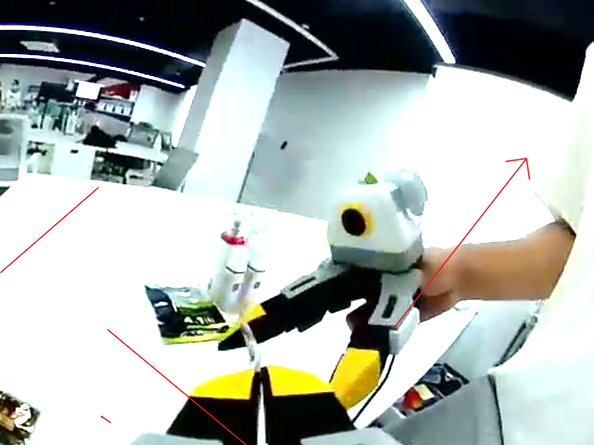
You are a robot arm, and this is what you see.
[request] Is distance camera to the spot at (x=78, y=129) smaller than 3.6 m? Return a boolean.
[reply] True
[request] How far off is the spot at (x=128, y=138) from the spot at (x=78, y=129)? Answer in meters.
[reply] Straight line: 1.08 m.
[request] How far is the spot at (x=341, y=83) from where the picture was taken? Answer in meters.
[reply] I'd estimate 3.19 m.
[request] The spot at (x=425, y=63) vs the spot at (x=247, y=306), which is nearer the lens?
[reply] The closer one is the spot at (x=247, y=306).
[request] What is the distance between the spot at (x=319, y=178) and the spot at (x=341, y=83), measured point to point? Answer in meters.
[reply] Approximately 1.33 m.
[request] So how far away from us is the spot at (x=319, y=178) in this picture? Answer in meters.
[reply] The spot at (x=319, y=178) sits about 3.24 m away.
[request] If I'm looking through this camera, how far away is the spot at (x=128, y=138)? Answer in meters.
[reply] 3.26 m from the camera.
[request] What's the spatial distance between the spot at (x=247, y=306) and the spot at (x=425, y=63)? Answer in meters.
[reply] It's about 3.19 m.
